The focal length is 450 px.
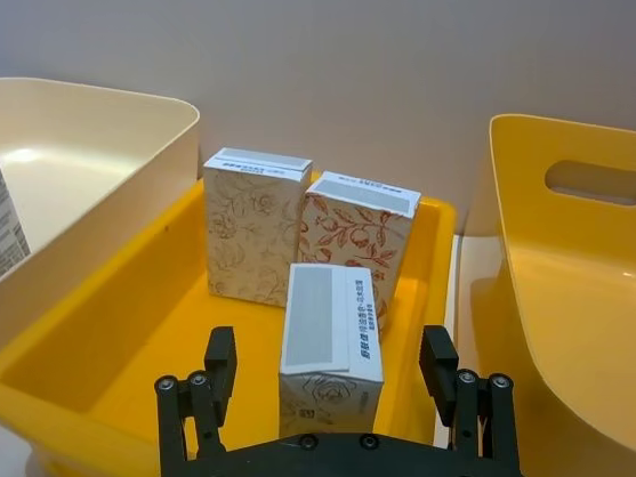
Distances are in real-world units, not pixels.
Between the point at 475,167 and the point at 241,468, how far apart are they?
13.66 inches

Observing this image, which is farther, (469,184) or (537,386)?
(469,184)

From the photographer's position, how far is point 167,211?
284 mm

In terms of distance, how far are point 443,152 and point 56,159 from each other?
1.313 ft

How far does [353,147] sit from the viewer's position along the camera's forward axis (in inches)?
16.38

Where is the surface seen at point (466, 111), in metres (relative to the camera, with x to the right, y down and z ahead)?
(0.121, -0.104, 0.373)

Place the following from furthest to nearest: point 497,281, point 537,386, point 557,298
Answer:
point 557,298, point 497,281, point 537,386

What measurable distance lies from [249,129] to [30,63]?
0.248 m

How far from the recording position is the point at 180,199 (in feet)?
0.982

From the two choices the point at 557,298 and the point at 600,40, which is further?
the point at 557,298

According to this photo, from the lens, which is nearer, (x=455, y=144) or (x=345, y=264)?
(x=345, y=264)

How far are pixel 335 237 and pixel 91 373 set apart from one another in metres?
0.152

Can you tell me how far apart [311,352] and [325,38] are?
11.70 inches

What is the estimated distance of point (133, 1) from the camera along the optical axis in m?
0.396

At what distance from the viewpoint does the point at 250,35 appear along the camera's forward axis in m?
0.386

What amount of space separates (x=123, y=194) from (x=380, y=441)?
0.248 metres

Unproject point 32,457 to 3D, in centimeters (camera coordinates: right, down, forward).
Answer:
(-14.4, 11.1, 21.6)

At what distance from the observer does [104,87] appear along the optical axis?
1.479ft

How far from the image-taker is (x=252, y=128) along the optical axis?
0.433 meters

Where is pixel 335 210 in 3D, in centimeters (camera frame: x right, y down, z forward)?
(0.9, -1.6, 25.3)

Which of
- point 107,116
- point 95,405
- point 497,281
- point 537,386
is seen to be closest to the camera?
point 537,386

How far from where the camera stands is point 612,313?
35.7 centimetres

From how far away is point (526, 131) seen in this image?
1.187ft
